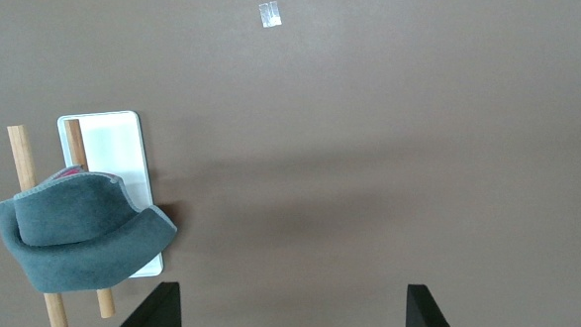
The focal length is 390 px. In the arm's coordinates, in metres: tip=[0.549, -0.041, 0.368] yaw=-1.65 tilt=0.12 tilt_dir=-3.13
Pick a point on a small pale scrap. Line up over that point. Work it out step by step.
Small pale scrap: pixel (269, 10)
Going straight down, the gripper lands at: (309, 135)
Error right in the picture: about -0.047 m
Error up in the picture: about 0.167 m
Picture right, in the arm's axes = (cos(yaw), sin(yaw)) = (cos(-1.65), sin(-1.65)) = (-0.079, -0.997)
Picture up, in the arm's axes = (-sin(yaw), cos(yaw)) = (0.997, -0.079)
Move = error right * picture right + error up * picture up = -0.047 * (-0.079, -0.997) + 0.167 * (0.997, -0.079) = (0.170, 0.034) m
Target = tip + move = (0.549, -0.041) + (0.170, 0.034) = (0.719, -0.007) m
Distance to move = sqrt(0.170^2 + 0.034^2) = 0.173 m
Lined up to begin with (within 0.02 m)? 0.173 >= 0.02, so no
